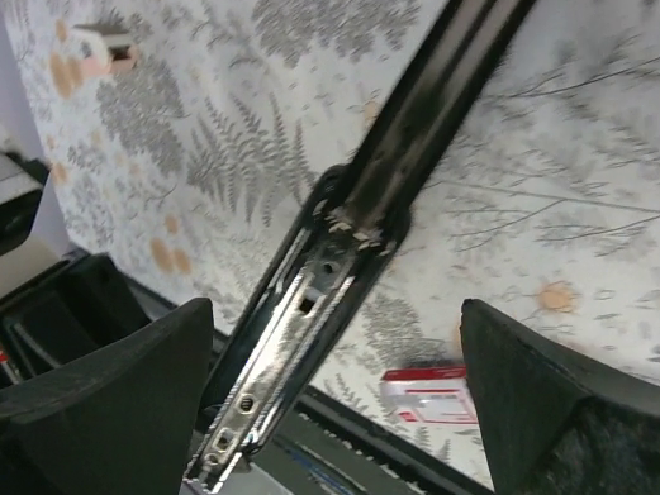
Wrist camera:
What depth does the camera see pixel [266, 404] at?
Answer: About 19.5 centimeters from the camera.
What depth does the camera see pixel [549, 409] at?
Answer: About 8.5 centimeters from the camera.
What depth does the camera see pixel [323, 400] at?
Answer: About 41.6 centimeters from the camera.
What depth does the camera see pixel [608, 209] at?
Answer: About 20.8 centimeters from the camera.
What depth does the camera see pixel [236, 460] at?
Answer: About 20.5 centimeters from the camera.
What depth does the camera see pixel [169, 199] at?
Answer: About 46.2 centimeters from the camera.
